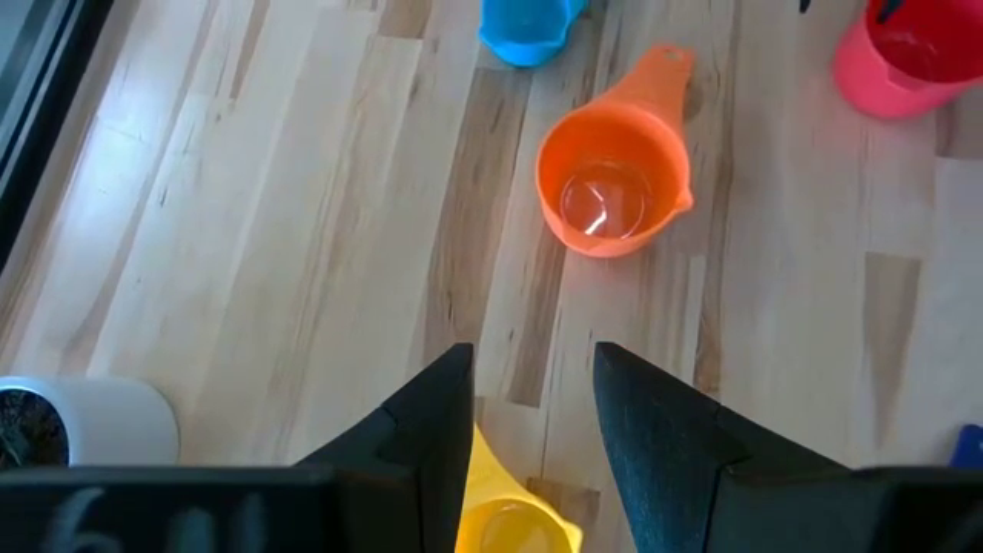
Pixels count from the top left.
The yellow cup seen at 510,521 is at a depth of 28.2cm.
The gap between the jaw tips and the red cup seen at 885,69 is about 31.5cm.
In its own frame, the gripper should go toward the yellow cup seen at 510,521 by 0.1cm to the left and 17.0cm down.
In the left-right direction, the orange measuring cup seen at 612,166 is displaced from the claw by 6.8cm to the right.
In the gripper's frame, the orange measuring cup seen at 612,166 sits relative to its pointing line, up or down, at 1.4cm up.
